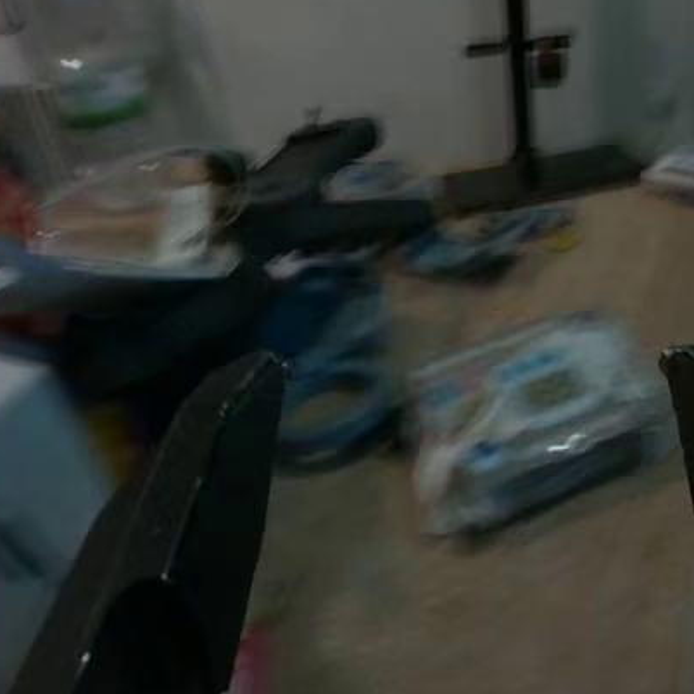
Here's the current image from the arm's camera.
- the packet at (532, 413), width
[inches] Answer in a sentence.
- That'd be about 2.8 inches.
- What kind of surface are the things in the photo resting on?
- A light brown tabletop
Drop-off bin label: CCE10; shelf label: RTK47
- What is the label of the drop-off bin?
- The drop-off bin's label is CCE10.
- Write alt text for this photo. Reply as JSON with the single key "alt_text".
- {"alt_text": "Blurry view between two dark gripper fingers of a cluttered brown surface, with a shiny plastic packet, a blue ring-shaped item and other objects near a pale wall."}
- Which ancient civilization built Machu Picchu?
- The Inca
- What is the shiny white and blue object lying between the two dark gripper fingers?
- A plastic packet
